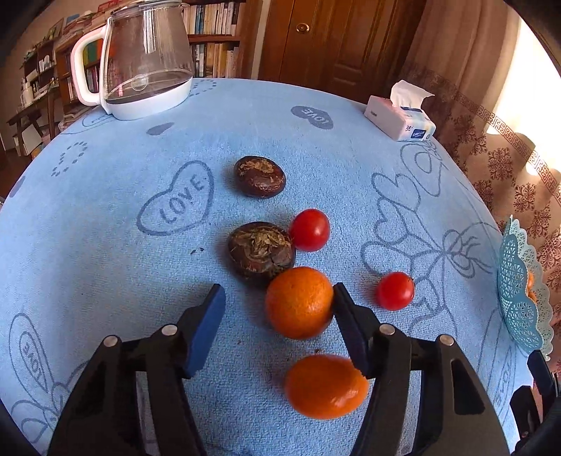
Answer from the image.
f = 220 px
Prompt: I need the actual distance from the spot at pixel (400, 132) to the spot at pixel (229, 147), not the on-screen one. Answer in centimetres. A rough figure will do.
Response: 27 cm

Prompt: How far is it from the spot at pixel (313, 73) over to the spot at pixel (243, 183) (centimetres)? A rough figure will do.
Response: 125 cm

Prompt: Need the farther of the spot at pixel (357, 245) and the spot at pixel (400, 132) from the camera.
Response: The spot at pixel (400, 132)

